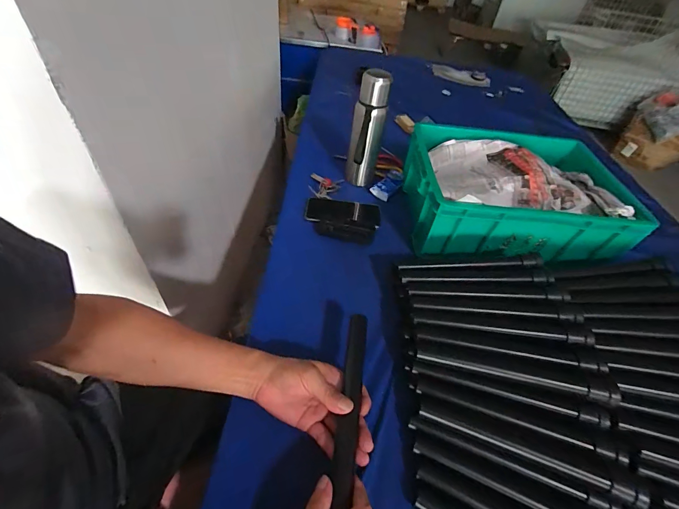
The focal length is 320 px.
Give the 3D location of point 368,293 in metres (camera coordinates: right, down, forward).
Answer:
(0.051, 0.068, 0.565)

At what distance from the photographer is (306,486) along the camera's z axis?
0.367m

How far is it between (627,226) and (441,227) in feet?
1.032

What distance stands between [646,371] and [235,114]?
1032mm

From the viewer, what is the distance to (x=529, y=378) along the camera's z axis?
41.7cm

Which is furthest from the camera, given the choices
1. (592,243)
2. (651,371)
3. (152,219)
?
(152,219)

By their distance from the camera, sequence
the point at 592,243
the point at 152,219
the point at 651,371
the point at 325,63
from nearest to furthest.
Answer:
the point at 651,371 → the point at 592,243 → the point at 152,219 → the point at 325,63

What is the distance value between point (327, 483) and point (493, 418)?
22.2 centimetres

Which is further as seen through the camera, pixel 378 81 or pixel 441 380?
pixel 378 81

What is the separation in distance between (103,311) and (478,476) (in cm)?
46.9

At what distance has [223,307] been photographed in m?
1.162

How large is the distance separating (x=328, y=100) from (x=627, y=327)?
3.226 ft

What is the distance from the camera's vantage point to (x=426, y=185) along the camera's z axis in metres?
0.612

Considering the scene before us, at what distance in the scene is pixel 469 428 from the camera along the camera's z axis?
396mm

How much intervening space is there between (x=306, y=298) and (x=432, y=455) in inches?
11.31

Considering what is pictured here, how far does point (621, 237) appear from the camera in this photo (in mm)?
582

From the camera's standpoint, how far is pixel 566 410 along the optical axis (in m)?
0.412

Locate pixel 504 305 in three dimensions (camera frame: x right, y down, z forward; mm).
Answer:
(252, 78, 491)

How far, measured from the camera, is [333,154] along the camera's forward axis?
2.670 ft

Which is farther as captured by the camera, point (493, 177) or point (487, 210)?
point (493, 177)

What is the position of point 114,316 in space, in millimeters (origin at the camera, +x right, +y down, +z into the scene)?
(-253, 70, 361)

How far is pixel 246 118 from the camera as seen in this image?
3.289 ft
